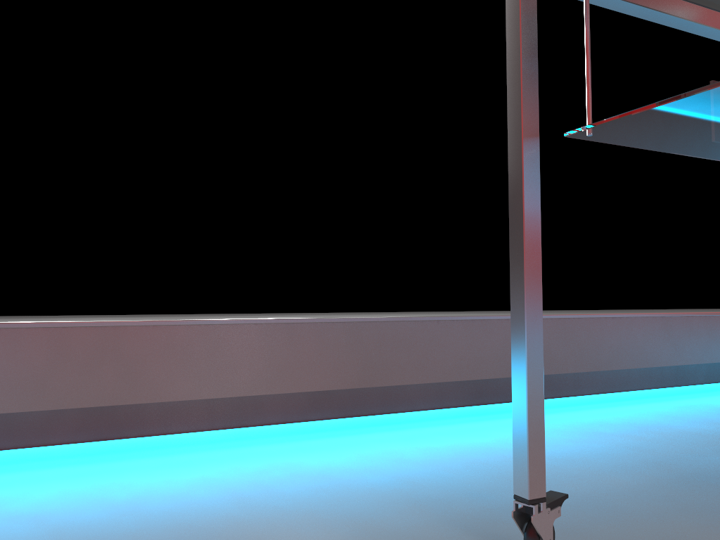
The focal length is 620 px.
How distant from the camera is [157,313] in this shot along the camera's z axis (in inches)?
76.3

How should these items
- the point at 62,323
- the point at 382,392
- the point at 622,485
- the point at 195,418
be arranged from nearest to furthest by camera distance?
the point at 622,485 → the point at 62,323 → the point at 195,418 → the point at 382,392

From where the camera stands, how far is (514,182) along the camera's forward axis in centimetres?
69

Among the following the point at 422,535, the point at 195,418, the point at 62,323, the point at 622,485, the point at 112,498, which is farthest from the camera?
the point at 195,418

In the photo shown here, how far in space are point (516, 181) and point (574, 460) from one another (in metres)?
0.65

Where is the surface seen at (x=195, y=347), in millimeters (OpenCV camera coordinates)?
(-315, 149, 1197)

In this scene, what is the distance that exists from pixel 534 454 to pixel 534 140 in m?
0.34

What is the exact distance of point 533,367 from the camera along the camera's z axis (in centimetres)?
67

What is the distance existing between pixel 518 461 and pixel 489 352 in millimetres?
851

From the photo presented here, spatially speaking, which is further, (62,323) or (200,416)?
(200,416)

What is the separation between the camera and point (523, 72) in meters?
0.68

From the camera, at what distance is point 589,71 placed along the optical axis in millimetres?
716

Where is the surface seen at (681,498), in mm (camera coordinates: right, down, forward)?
(465, 330, 902)

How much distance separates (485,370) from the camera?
150 centimetres

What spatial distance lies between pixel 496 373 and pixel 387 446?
0.41m

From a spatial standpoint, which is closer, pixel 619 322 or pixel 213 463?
pixel 213 463

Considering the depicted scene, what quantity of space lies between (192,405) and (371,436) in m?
0.40

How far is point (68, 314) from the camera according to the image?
5.99ft

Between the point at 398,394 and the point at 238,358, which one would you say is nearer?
the point at 238,358

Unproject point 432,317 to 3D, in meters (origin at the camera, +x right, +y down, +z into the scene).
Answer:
(0.17, 0.11, 1.44)

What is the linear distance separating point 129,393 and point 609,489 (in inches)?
32.7

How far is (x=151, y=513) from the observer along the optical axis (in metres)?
0.84

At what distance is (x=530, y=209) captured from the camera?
0.68 m
